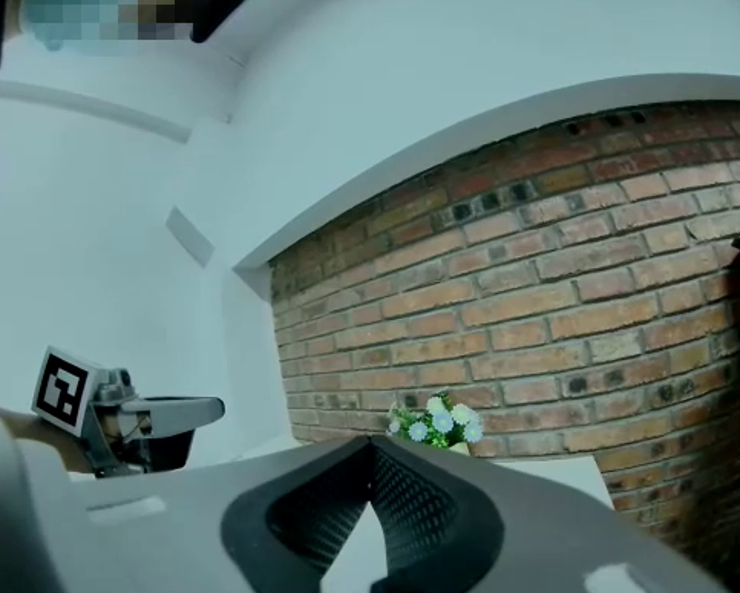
Query: distance from camera to the spot at (x=553, y=454), in cm? A rough figure will do. Just the number.
Result: 33
Query: What's the depth of the spot at (x=503, y=155) in this frame, in cm? A rough figure will do. Just the number.
Result: 45
Query: Is distance camera to the spot at (x=236, y=287) smaller than 100 centimeters? Answer yes or no.
Result: yes
Query: distance camera the spot at (x=405, y=227)
In cm, please. A rough figure will do. Just the number.
Result: 57
Query: Give the depth of the spot at (x=333, y=144) relative to the camera. In cm, please. A rough figure will do. Just the number.
Result: 54
Query: If I drew a straight line from the spot at (x=333, y=144) to the spot at (x=169, y=366), how long would it be, in cm? A rough figure will do. Just the number.
Result: 84
Query: How far from the camera would you say the spot at (x=579, y=330) is, in cm? A rough figure will do. Just the number.
Result: 34
